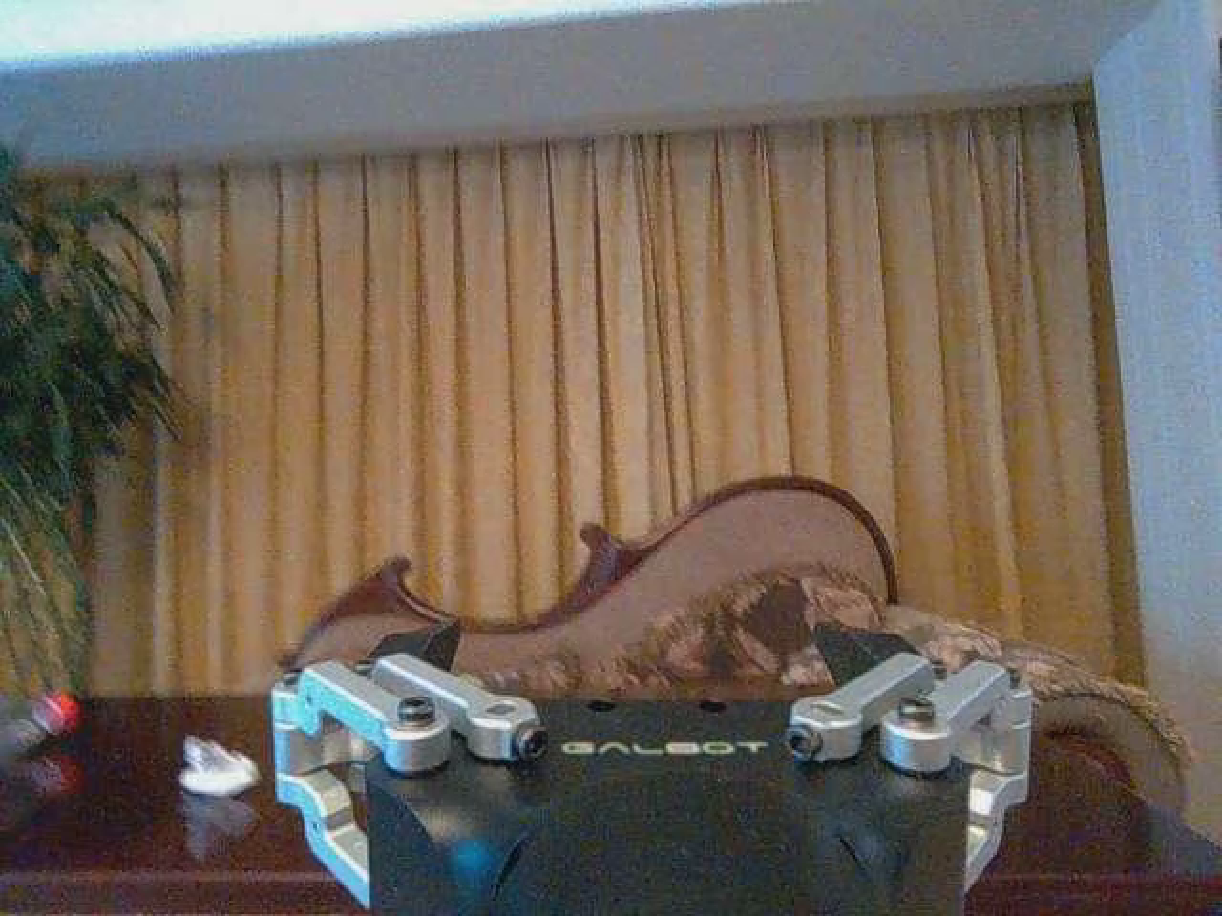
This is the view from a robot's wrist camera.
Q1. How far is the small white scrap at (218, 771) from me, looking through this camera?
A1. 0.59 metres

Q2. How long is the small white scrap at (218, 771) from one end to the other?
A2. 0.06 metres

